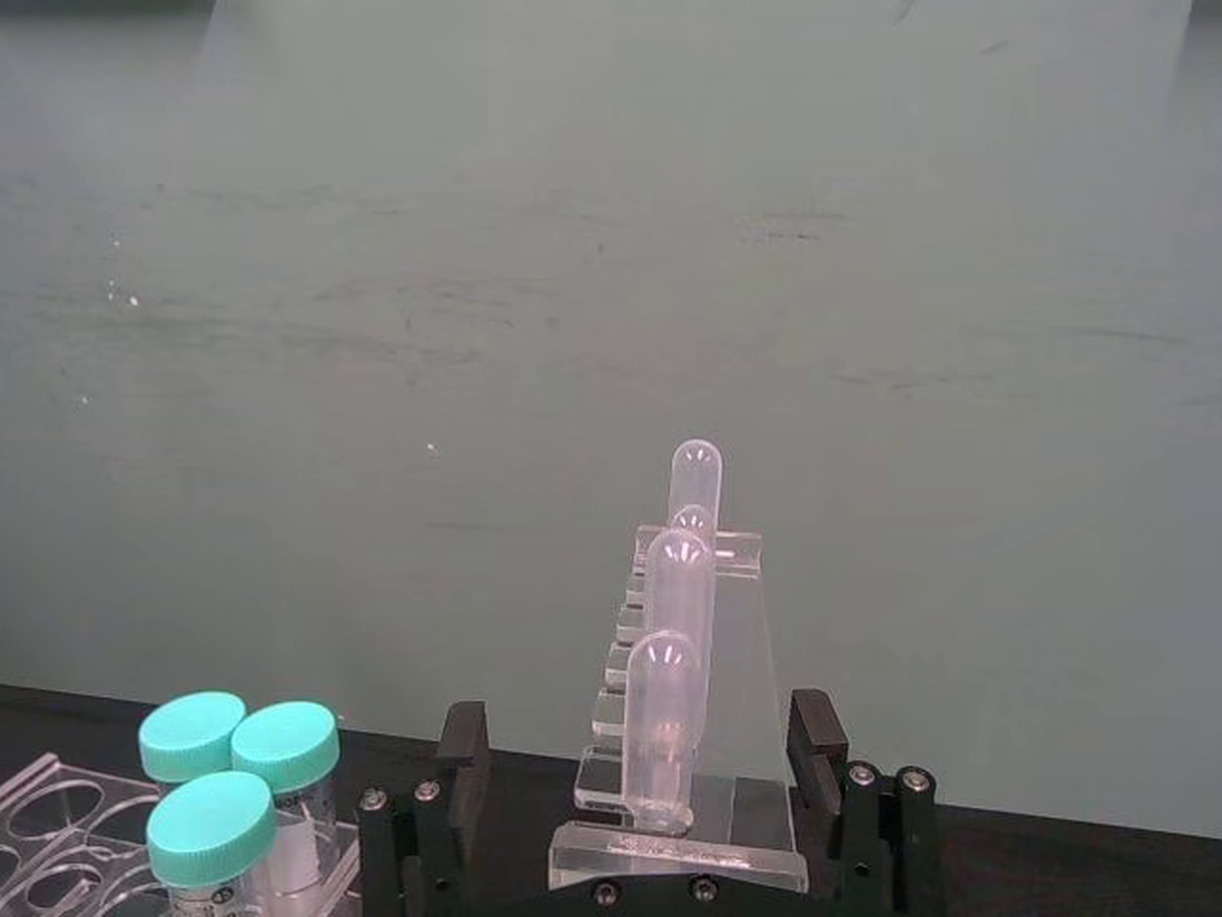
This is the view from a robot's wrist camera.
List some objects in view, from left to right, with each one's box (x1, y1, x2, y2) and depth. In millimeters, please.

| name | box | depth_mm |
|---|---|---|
| vial with teal cap | [137, 692, 246, 795] | 253 |
| vial with teal cap | [145, 772, 275, 917] | 213 |
| vial with teal cap | [231, 701, 340, 911] | 251 |

